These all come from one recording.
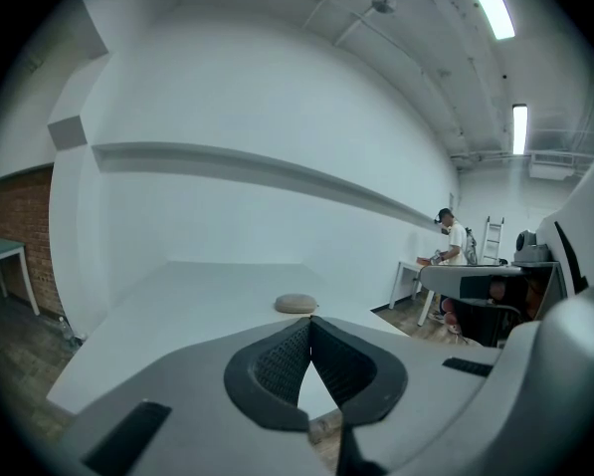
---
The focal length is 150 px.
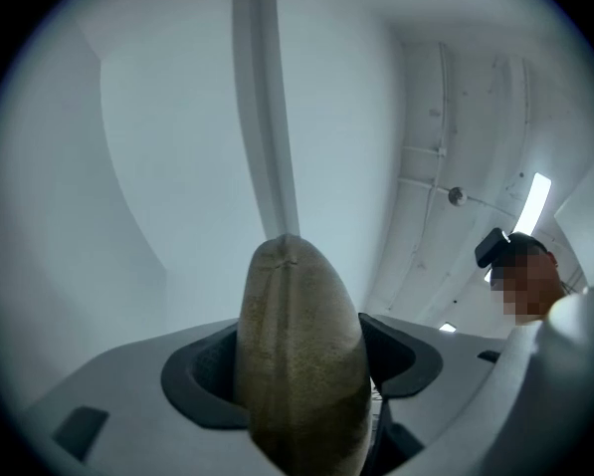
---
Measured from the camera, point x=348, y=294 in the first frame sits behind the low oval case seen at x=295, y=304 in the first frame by 1.08 metres.
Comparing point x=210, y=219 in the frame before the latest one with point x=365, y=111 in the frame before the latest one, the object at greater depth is point x=365, y=111 in the frame before the latest one.
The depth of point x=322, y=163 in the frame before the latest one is 1.12 metres.
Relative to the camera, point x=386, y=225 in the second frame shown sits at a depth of 1.99 metres.
